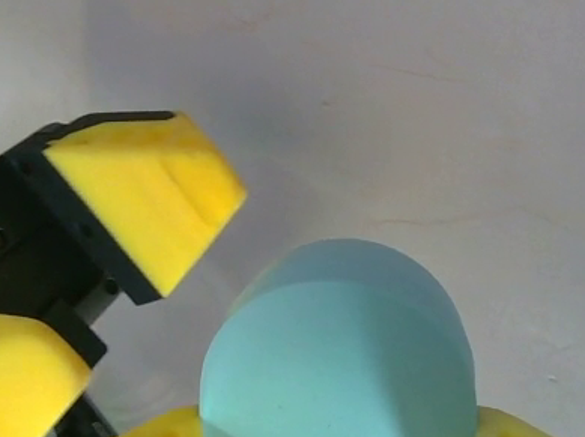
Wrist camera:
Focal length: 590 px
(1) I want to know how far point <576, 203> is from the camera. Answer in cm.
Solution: 14.2
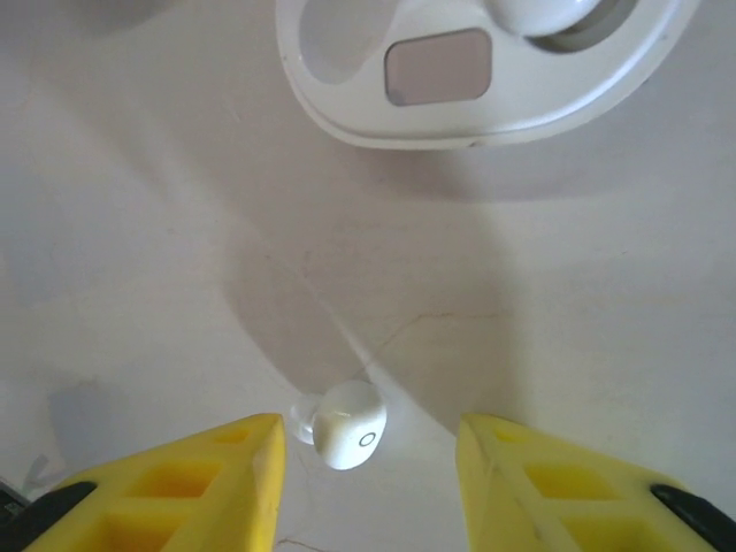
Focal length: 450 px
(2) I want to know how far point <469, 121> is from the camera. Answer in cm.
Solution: 6.0
